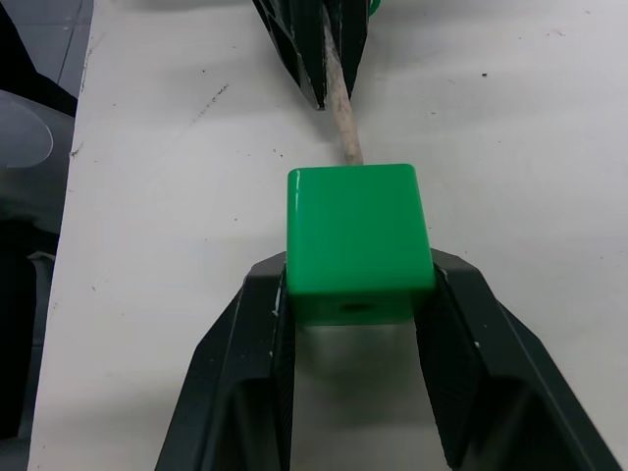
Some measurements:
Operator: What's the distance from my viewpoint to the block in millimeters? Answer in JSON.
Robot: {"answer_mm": 71}
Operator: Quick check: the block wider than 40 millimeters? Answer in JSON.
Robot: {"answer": false}
